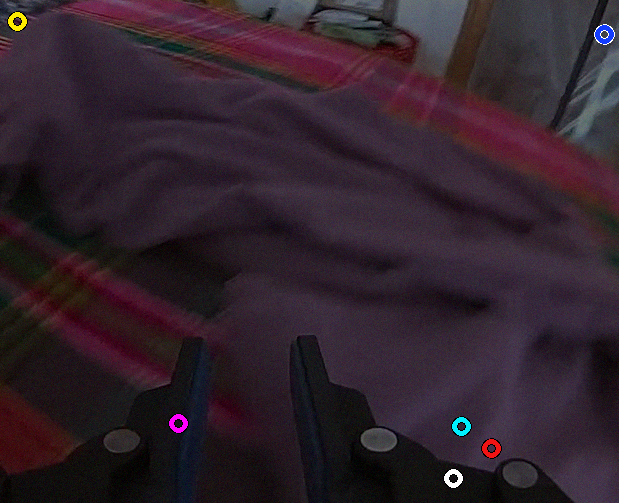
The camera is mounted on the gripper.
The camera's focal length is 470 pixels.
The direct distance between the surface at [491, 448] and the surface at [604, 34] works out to 1.735 m.
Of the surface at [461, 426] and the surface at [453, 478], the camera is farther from the surface at [461, 426].
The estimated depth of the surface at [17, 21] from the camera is 0.447 m.
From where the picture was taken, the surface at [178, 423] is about 0.079 m away.
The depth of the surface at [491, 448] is 0.135 m.
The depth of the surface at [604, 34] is 1.288 m.
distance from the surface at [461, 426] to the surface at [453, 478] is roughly 0.073 m
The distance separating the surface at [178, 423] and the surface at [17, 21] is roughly 0.590 m.
